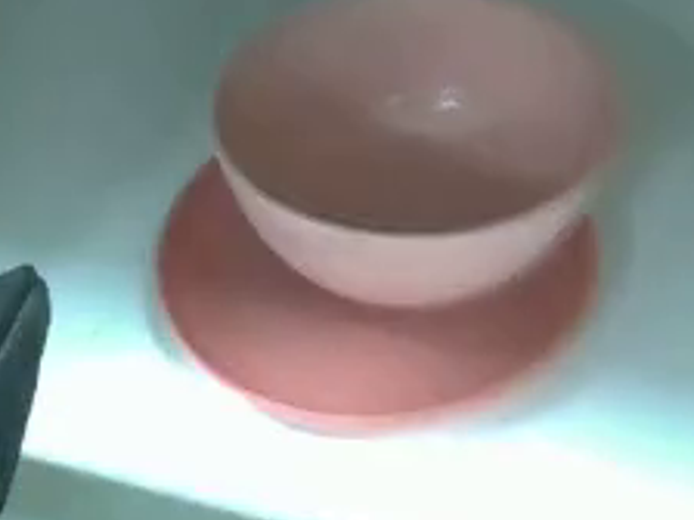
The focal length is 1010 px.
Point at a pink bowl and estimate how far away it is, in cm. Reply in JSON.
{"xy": [419, 122], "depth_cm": 40.0}
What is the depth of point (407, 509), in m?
0.330
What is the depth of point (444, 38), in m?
0.386
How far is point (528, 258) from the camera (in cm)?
32.7
